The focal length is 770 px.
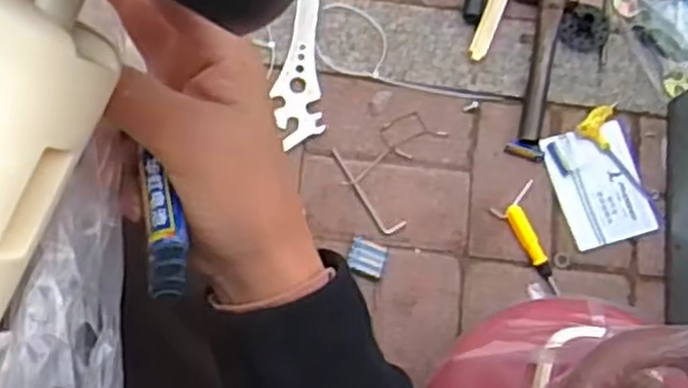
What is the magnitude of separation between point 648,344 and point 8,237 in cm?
42.8

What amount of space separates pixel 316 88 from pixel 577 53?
12.15 inches

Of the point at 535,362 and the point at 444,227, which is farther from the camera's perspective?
the point at 444,227

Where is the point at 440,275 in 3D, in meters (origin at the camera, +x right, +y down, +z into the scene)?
(0.107, 0.093, 0.881)

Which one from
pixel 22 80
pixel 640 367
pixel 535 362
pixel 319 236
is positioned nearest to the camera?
pixel 22 80

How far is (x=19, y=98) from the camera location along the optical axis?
205 mm

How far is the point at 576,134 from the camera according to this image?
0.925 metres

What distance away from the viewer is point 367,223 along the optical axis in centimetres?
87.5

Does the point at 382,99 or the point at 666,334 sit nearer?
the point at 666,334

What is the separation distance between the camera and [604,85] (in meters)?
0.936

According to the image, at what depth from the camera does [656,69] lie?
3.117ft

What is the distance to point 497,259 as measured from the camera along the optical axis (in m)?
0.889

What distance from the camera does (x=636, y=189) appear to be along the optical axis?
0.923 metres

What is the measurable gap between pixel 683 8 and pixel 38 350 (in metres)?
0.865

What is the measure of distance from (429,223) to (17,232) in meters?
0.698

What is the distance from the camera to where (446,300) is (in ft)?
2.886

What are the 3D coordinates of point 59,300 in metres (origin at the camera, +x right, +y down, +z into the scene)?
(-0.086, 0.032, 0.226)

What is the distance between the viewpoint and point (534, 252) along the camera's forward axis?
34.63 inches

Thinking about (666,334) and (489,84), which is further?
(489,84)

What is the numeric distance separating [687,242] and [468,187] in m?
0.238

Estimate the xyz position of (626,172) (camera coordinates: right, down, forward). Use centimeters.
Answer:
(32.5, -2.3, 92.8)

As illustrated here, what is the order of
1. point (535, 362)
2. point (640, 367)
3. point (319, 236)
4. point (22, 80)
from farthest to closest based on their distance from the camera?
point (319, 236)
point (535, 362)
point (640, 367)
point (22, 80)

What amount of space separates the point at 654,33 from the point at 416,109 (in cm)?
28.6
